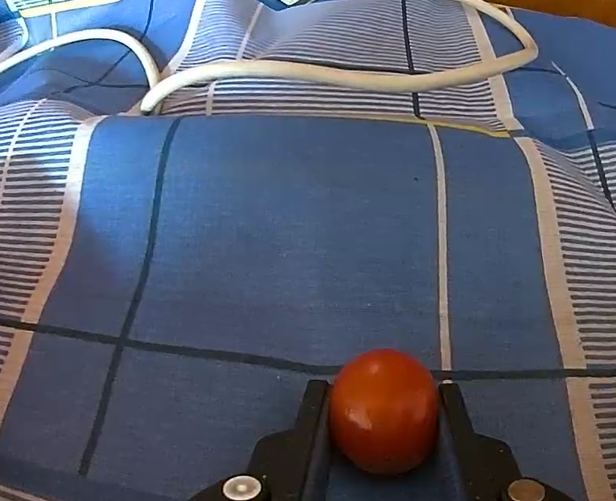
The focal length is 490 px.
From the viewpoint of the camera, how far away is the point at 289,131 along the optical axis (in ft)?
0.574

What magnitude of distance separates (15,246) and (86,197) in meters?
0.035

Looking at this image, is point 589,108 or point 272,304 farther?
point 589,108

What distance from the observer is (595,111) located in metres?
0.189

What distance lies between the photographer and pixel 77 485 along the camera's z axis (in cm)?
10.6

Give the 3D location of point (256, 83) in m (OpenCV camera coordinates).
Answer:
(-0.025, -0.075, 0.208)

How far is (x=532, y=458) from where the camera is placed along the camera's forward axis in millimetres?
106

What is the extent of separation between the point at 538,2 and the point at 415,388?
0.312m

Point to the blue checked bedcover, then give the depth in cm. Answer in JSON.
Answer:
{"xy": [266, 226], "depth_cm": 15.6}

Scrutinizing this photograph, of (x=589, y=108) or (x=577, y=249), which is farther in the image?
(x=589, y=108)

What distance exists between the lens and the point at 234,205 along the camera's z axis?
160 millimetres

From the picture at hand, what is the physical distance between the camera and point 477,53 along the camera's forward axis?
220 mm

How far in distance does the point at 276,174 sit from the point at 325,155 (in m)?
0.019

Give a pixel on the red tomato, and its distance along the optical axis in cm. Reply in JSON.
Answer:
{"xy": [385, 410], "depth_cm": 10.1}

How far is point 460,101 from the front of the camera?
0.204 metres

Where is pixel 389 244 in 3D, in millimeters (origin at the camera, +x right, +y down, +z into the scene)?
(26, -2, 151)

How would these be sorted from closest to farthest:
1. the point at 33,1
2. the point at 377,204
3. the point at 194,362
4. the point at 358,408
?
the point at 358,408
the point at 194,362
the point at 377,204
the point at 33,1

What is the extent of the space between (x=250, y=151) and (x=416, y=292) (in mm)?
77

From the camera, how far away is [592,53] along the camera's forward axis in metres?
0.236
